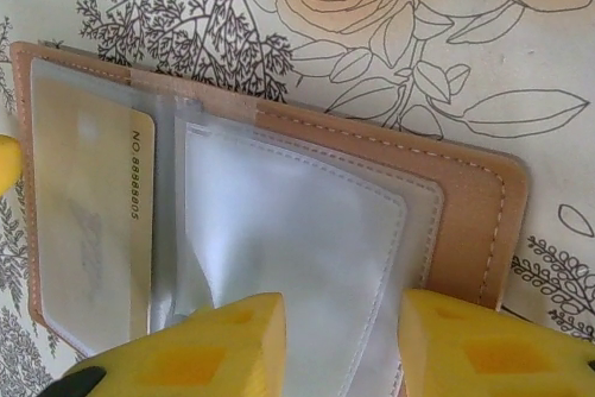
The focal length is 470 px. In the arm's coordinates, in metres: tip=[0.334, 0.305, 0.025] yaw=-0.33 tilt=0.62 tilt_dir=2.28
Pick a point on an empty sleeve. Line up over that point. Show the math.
Empty sleeve: pixel (301, 245)
Going straight down, the gripper lands at: (364, 297)
Gap right in the image ≈ -0.015 m
Gap up in the image ≈ 0.010 m
Image right, in the arm's axes = (cos(yaw), sin(yaw)) = (cos(-0.33), sin(-0.33)) = (0.946, -0.324)
Image up, in the arm's axes = (-sin(yaw), cos(yaw)) = (0.324, 0.946)
Move = gap right * image right + gap up * image up = -0.015 * (0.946, -0.324) + 0.010 * (0.324, 0.946) = (-0.011, 0.014) m
Target = tip + move = (0.334, 0.305) + (-0.011, 0.014) = (0.323, 0.319) m
Length of the move = sqrt((-0.011)^2 + 0.014^2) = 0.018 m
Already lined up (within 0.02 m)? 0.018 < 0.02, so yes
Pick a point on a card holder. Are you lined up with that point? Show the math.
Card holder: pixel (479, 209)
Going straight down, the gripper lands at: (364, 297)
Gap right in the image ≈ 0.024 m
Gap up in the image ≈ 0.023 m
Image right, in the arm's axes = (cos(yaw), sin(yaw)) = (cos(-0.33), sin(-0.33)) = (0.946, -0.324)
Image up, in the arm's axes = (-sin(yaw), cos(yaw)) = (0.324, 0.946)
Move = gap right * image right + gap up * image up = 0.024 * (0.946, -0.324) + 0.023 * (0.324, 0.946) = (0.030, 0.014) m
Target = tip + move = (0.334, 0.305) + (0.030, 0.014) = (0.364, 0.319) m
Length of the move = sqrt(0.030^2 + 0.014^2) = 0.033 m
Lined up (within 0.02 m)? 0.033 >= 0.02, so no
